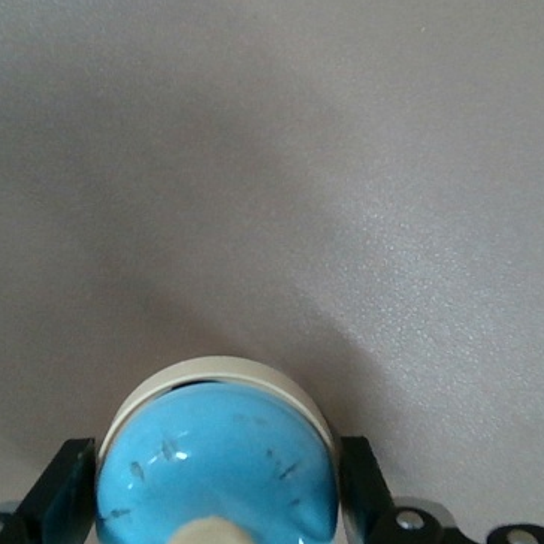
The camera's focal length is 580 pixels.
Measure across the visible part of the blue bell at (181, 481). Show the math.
True span ≈ 5.7 cm
Edges: (96, 481), (338, 481)
Apparent span = 338 - 96 = 242 px
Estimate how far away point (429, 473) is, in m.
0.16
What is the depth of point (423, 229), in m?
0.15
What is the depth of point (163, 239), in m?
0.15
